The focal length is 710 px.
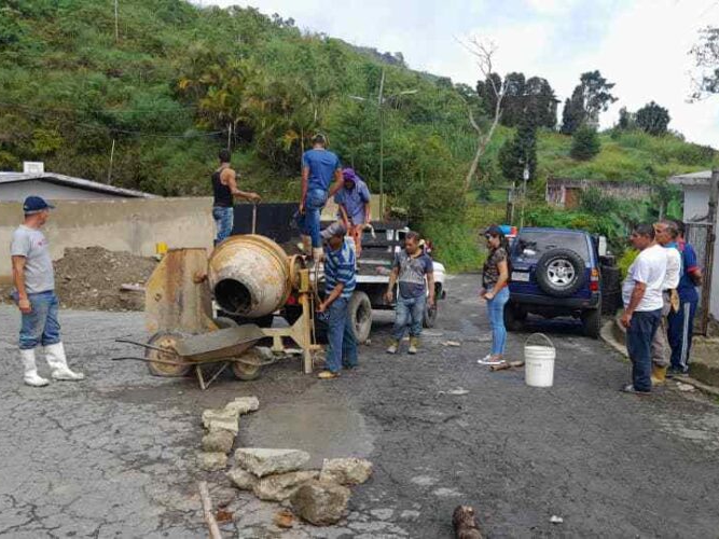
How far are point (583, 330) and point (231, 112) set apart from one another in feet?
84.6

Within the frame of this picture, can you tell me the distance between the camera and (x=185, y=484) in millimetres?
5060

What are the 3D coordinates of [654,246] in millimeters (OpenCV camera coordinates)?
(3339, -262, 8024)

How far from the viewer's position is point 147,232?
20309 mm

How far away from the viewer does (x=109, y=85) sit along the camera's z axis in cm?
3944

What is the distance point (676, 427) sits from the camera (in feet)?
22.6

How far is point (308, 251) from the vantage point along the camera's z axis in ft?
30.5

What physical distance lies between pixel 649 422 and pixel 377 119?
1016 inches

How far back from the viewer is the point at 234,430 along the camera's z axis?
597cm

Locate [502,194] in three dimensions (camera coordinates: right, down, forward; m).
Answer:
(9.16, -4.78, 45.36)

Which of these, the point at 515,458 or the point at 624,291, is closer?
the point at 515,458

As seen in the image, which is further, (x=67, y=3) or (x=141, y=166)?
(x=67, y=3)

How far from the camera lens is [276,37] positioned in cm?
5828

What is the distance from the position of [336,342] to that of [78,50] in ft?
142

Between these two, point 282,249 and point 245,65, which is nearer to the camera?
point 282,249

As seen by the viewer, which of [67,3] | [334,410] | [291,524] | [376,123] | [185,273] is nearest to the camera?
[291,524]

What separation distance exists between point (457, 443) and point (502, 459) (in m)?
0.49

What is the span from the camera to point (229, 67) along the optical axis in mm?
35562

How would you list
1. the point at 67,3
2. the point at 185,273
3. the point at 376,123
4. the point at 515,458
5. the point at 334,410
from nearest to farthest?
the point at 515,458 → the point at 334,410 → the point at 185,273 → the point at 376,123 → the point at 67,3

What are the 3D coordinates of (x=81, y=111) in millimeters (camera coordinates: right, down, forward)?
(-14113, -8015, 36159)

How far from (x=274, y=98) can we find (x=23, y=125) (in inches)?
503

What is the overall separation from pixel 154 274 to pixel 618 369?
6.21m

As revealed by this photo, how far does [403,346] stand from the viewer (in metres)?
10.8
